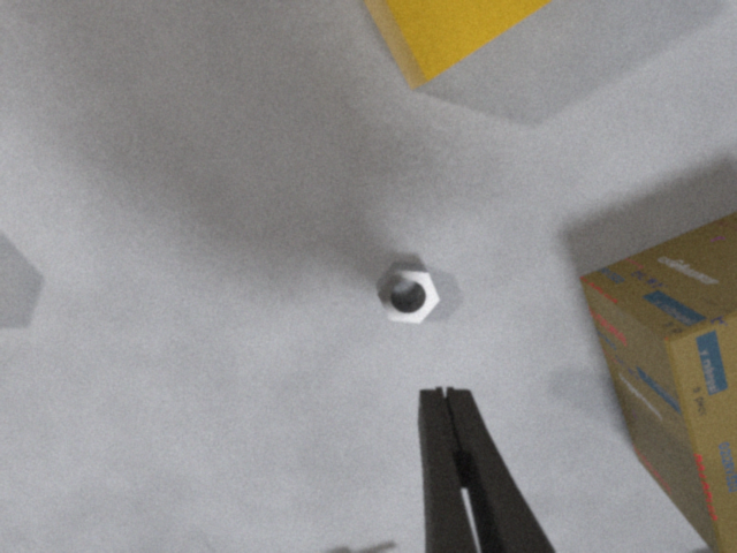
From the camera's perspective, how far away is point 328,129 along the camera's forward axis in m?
0.119

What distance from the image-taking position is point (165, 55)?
11.2cm

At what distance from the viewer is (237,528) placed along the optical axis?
0.169 m

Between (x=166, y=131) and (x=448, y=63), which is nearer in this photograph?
(x=448, y=63)

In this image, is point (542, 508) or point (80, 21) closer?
point (80, 21)

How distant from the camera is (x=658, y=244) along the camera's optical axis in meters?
0.132

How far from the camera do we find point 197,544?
172 millimetres

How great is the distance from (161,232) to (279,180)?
39 millimetres

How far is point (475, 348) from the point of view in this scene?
0.472 feet

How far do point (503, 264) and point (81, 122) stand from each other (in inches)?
4.98

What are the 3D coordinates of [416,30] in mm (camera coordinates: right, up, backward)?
(9, 49, -86)

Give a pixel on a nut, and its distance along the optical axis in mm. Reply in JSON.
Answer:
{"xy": [412, 307], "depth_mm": 133}

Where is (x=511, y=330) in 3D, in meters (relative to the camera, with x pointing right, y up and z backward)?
(0.047, -0.018, -0.142)

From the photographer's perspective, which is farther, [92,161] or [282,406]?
[282,406]

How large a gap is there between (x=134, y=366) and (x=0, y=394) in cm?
4.7

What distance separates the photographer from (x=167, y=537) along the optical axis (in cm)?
17.0

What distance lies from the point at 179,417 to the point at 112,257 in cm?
5.9

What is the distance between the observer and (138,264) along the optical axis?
132 mm
